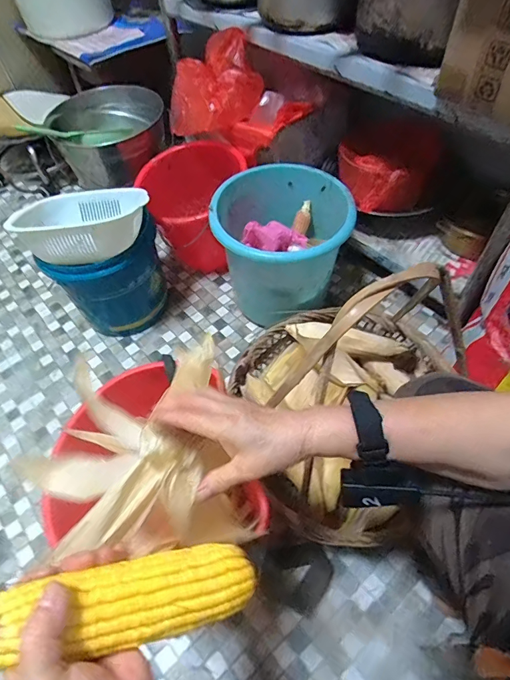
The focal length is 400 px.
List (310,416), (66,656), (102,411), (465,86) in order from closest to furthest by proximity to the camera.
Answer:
(66,656), (310,416), (102,411), (465,86)

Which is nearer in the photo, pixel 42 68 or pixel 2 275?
pixel 2 275

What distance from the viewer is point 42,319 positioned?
40.44 inches

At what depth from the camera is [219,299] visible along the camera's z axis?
106.4 cm

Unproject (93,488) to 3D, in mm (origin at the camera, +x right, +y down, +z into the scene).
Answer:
(-178, 164, 441)

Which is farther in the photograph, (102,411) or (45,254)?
(45,254)

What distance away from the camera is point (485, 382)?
0.725 m

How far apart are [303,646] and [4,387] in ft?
2.651

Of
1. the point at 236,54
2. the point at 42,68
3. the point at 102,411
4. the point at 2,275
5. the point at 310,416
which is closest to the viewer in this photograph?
the point at 310,416

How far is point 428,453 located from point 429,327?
2.265 feet

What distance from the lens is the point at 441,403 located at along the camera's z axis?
1.203 ft

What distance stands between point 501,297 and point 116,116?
1.045m

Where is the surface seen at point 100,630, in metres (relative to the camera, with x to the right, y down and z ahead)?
(-0.099, 0.186, 0.256)

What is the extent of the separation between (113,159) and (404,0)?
2.392 feet

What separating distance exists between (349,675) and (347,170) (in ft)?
3.164

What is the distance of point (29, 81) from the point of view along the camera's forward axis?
51.20 inches

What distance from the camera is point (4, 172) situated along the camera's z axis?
1.304m

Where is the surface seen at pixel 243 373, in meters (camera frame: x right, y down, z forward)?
(-0.023, 0.065, 0.778)

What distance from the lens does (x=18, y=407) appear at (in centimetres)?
89.2

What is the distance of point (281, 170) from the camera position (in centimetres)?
88.3

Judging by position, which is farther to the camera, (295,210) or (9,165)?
(9,165)

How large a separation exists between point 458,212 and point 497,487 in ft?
2.836

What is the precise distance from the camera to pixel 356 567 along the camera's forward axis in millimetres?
687
